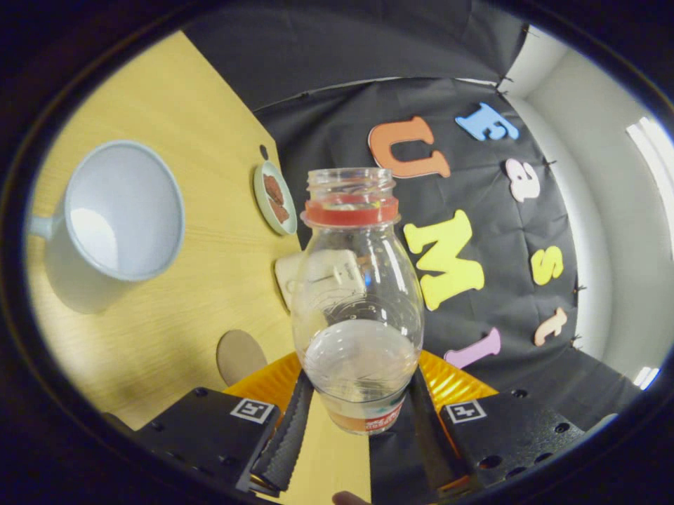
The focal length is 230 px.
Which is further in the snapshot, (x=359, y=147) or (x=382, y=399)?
(x=359, y=147)

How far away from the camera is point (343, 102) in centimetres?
80.5

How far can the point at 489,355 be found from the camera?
73.8 centimetres

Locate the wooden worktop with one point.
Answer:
(185, 126)

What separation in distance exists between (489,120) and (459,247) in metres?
0.896

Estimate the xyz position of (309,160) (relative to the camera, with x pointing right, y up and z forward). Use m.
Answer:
(-0.108, 0.385, 0.776)

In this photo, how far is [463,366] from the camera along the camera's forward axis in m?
0.732

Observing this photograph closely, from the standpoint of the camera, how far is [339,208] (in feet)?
0.265

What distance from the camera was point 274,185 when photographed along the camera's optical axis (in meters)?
0.556

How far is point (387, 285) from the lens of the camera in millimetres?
85

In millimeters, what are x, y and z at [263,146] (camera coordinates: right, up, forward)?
(-229, 367, 603)

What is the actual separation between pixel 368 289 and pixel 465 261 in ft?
2.722

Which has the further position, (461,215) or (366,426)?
(461,215)

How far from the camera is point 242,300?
318mm

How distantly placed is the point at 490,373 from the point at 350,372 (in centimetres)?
109.6

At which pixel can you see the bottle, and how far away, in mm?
[357,294], 84 mm

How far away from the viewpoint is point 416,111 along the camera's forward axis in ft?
2.686

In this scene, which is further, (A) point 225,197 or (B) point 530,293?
(B) point 530,293

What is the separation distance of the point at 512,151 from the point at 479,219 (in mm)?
581

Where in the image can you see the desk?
(185, 294)
